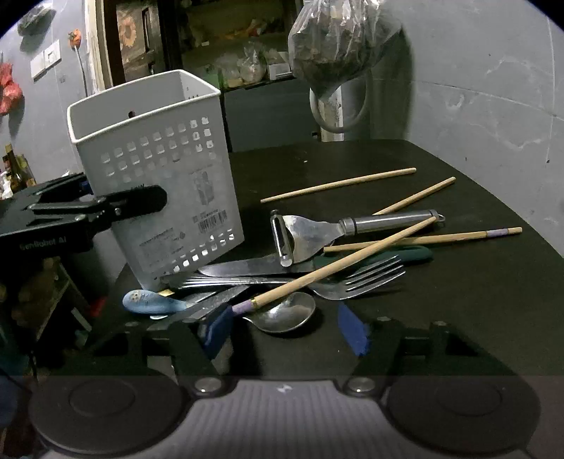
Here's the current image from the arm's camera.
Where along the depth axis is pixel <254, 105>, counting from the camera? 1011 mm.
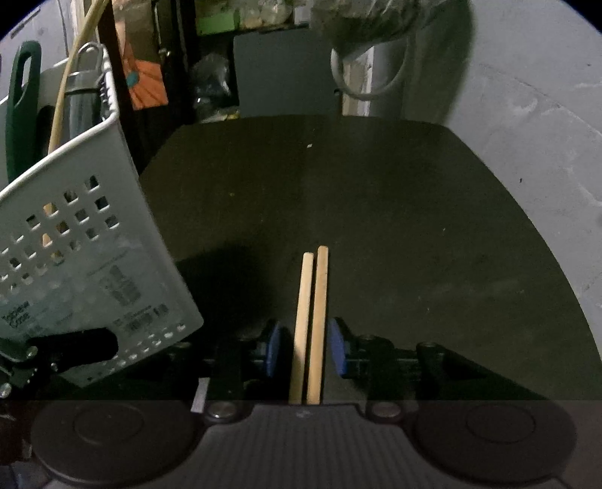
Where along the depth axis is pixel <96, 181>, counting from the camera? 78 mm.
